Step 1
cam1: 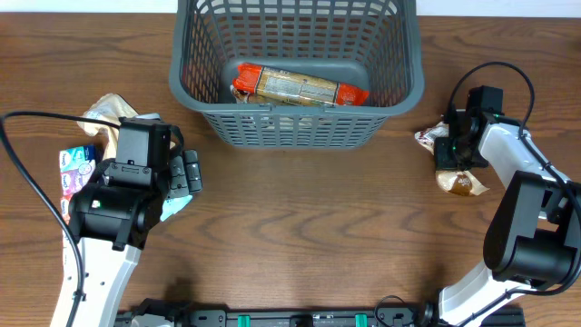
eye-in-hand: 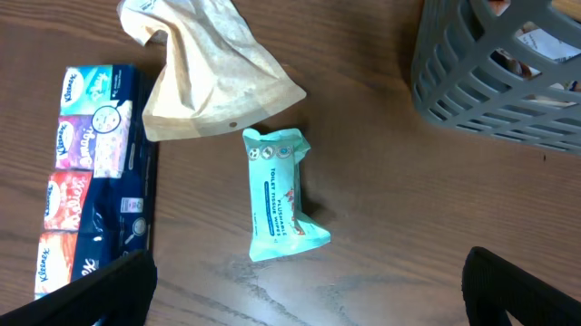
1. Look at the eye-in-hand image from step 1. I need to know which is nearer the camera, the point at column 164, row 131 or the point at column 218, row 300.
Looks like the point at column 164, row 131.
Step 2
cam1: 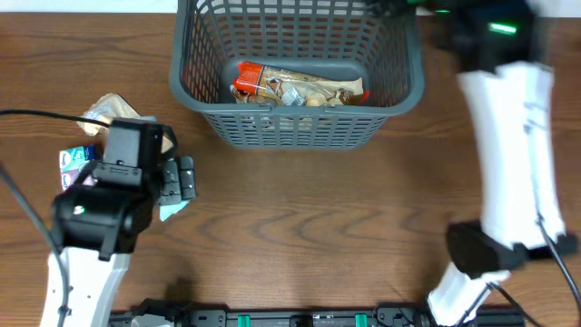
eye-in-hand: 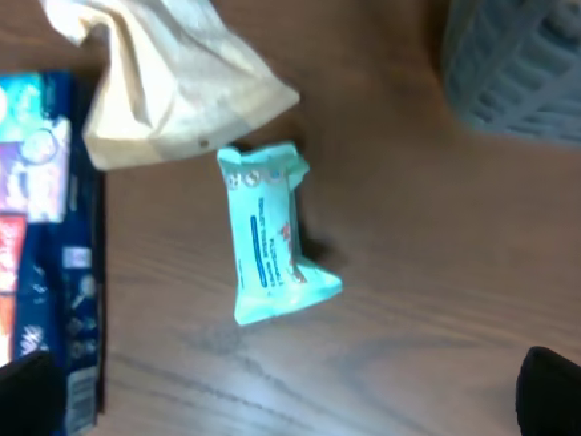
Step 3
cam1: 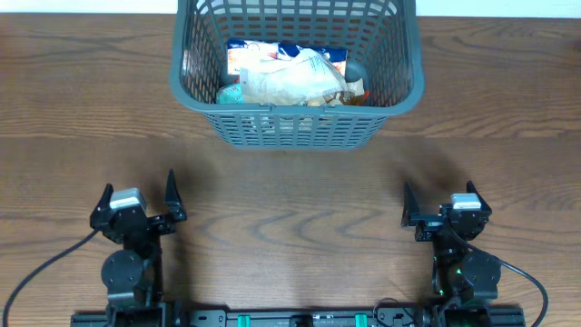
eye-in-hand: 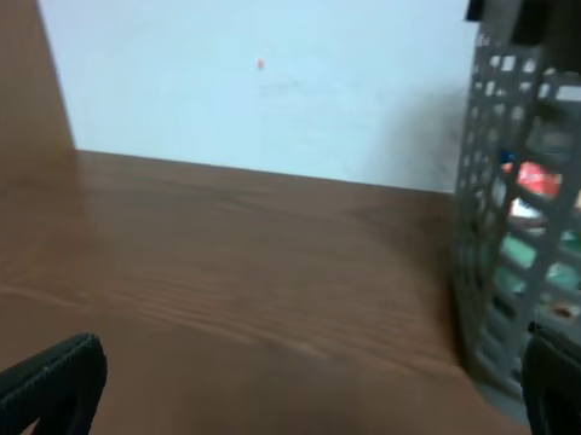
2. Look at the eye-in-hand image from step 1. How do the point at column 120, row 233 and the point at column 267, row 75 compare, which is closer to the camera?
The point at column 120, row 233, it seems.
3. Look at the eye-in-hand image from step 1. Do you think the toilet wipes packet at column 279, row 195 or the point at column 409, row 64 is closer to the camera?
Going with the toilet wipes packet at column 279, row 195.
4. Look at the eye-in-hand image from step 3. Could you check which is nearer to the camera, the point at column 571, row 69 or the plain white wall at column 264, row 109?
The nearer one is the point at column 571, row 69.
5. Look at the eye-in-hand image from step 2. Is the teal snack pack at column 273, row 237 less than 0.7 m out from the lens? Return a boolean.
true
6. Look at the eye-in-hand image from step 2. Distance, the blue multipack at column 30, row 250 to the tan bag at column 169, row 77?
About 0.157 m, straight-line.
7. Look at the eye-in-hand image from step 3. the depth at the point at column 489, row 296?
About 0.258 m from the camera.
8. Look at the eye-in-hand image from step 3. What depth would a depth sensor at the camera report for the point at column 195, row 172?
Somewhere near 0.647 m.
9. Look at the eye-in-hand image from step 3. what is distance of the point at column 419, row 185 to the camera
Close to 0.614 m.
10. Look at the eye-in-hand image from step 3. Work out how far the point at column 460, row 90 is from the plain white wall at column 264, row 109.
That's roughly 0.282 m.
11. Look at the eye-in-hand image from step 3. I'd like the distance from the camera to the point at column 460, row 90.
About 0.532 m from the camera.
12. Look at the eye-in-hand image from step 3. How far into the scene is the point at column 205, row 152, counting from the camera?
About 0.669 m.
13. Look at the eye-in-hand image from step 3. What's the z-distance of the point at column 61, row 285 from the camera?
Approximately 0.399 m.
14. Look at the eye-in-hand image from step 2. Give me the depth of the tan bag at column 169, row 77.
The camera is 0.312 m from the tan bag at column 169, row 77.
